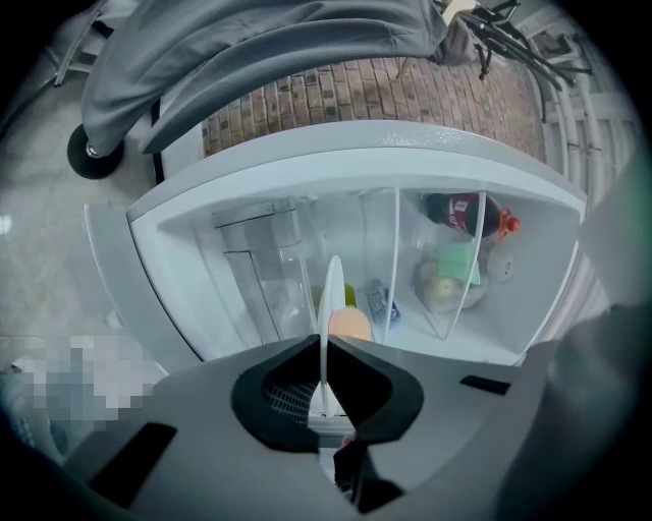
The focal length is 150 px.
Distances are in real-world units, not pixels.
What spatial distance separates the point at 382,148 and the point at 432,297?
53.4 centimetres

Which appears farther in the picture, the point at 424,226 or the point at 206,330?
the point at 424,226

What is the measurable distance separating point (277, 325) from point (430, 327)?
461 millimetres

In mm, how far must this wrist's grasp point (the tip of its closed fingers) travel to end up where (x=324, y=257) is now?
478

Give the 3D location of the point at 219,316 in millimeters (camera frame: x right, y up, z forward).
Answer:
(-183, -97, 229)

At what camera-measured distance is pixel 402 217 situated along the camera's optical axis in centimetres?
51.3

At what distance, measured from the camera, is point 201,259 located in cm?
20.6

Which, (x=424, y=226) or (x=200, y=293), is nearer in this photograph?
(x=200, y=293)

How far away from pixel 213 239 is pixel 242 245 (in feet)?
0.189

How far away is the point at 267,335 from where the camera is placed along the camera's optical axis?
12.80 inches

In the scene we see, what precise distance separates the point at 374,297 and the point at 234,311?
1.474 feet

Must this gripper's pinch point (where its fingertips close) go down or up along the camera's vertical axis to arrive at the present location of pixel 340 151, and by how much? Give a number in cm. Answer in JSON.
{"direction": "up", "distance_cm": 12.7}

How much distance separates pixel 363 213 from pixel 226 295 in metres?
0.475

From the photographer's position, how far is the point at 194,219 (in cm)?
19.1

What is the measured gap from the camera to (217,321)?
0.222m

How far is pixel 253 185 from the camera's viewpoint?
0.099 metres

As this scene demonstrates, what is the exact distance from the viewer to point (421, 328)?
1.393 feet

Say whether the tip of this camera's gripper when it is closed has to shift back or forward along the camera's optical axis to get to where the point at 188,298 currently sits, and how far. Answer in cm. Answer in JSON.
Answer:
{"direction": "forward", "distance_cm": 6.2}

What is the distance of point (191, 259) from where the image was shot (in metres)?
0.185

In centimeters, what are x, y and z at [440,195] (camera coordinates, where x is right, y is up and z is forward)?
(33.7, 19.1, 36.6)

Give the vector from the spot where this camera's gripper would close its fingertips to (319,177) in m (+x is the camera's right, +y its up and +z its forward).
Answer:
(-0.012, 0.112, -0.010)

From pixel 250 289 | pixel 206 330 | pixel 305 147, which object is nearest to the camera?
pixel 305 147

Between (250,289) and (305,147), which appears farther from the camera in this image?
(250,289)

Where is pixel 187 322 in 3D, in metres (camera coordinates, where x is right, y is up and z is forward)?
(-0.198, -0.088, 0.171)

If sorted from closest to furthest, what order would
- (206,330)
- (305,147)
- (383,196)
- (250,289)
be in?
(305,147) → (206,330) → (250,289) → (383,196)

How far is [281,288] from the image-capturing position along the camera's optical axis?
0.896 feet

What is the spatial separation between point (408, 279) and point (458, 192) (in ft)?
1.353
